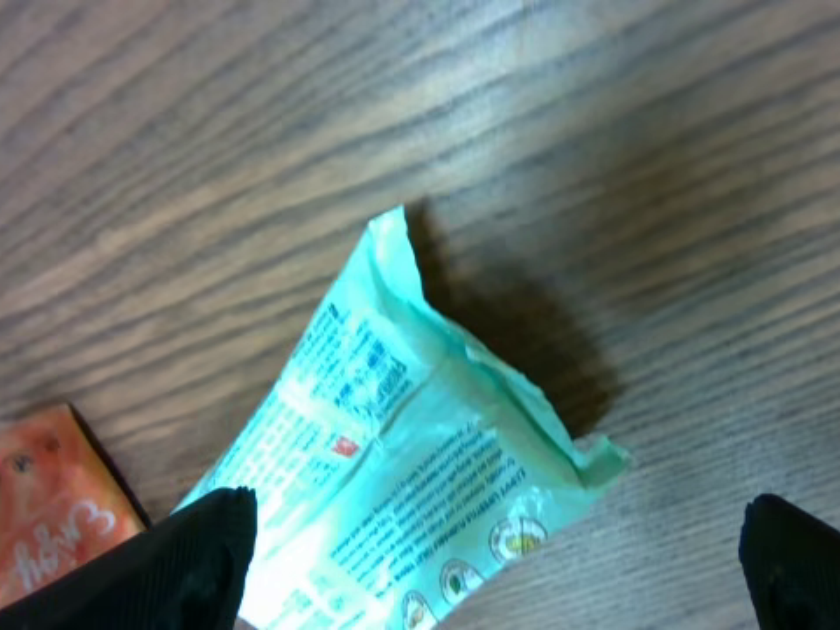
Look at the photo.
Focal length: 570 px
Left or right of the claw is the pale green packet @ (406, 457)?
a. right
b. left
b

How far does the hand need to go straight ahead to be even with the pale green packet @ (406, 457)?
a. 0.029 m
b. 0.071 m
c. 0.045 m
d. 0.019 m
a

